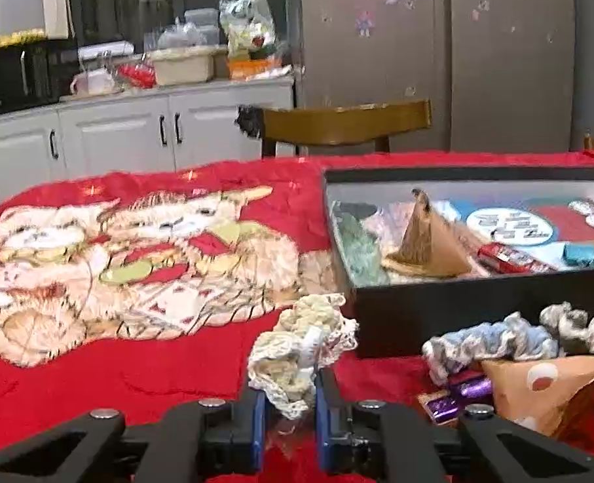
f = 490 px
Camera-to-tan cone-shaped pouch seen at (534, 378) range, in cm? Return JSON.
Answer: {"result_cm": 16.9}
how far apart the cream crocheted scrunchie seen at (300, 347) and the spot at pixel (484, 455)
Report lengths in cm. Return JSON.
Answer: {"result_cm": 7.6}
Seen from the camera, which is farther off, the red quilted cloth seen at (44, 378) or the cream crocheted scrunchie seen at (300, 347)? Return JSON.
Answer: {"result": "red quilted cloth"}
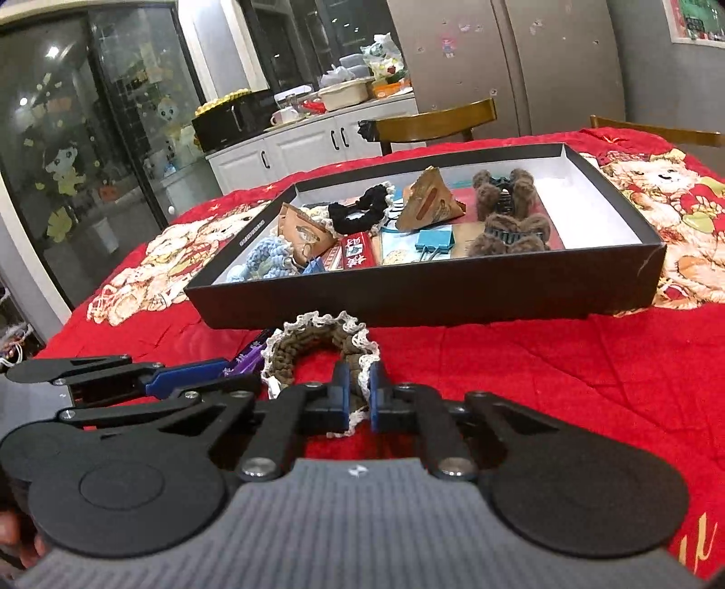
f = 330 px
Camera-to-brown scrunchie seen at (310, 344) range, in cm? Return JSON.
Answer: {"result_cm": 18.9}
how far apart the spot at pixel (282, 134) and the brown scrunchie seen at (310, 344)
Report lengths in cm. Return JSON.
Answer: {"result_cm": 187.1}
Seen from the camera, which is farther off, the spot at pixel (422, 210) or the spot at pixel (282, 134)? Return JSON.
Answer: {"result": "spot at pixel (282, 134)"}
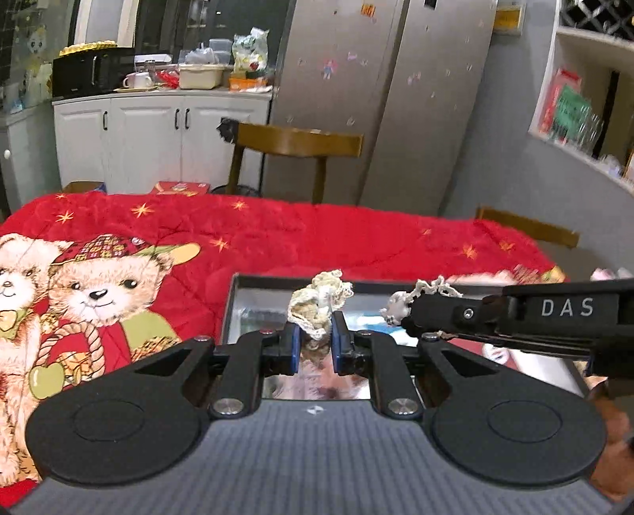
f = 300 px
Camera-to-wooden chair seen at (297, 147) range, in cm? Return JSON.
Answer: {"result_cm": 90.6}
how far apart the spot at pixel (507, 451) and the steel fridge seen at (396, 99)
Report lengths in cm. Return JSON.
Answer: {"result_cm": 133.3}
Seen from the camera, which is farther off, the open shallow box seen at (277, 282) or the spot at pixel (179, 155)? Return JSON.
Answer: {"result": "spot at pixel (179, 155)"}
